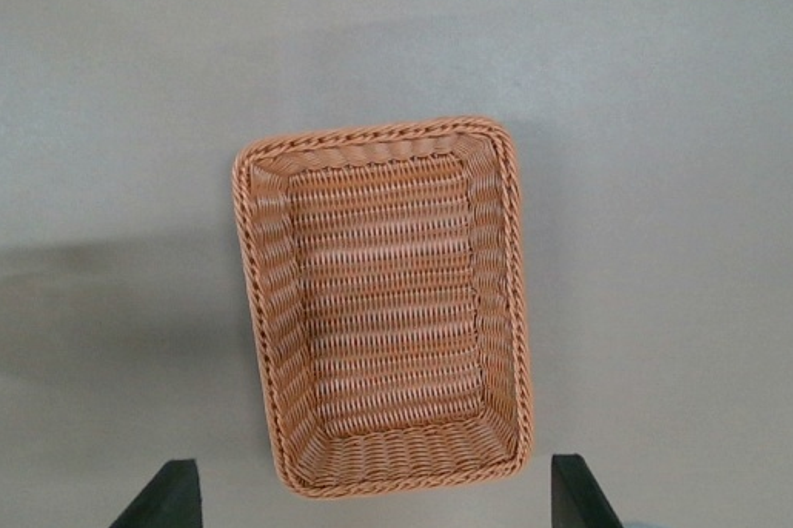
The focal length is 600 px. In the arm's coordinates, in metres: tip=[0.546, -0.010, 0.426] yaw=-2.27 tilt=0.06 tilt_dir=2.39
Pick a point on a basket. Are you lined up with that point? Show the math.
Basket: pixel (379, 231)
Going straight down, the gripper lands at: (402, 237)
Gap right in the picture ~ -0.021 m
Gap up in the picture ~ 0.007 m
Picture right, in the arm's axes = (cos(yaw), sin(yaw)) = (cos(-2.27), sin(-2.27)) = (-0.644, -0.765)
Picture up, in the arm's axes = (-sin(yaw), cos(yaw)) = (0.765, -0.644)
Move = gap right * picture right + gap up * picture up = -0.021 * (-0.644, -0.765) + 0.007 * (0.765, -0.644) = (0.019, 0.012) m
Goal = tip + move = (0.546, -0.010) + (0.019, 0.012) = (0.565, 0.002) m
Distance to move = sqrt(0.019**2 + 0.012**2) = 0.022 m
Lined up (within 0.02 m)? 0.022 >= 0.02, so no
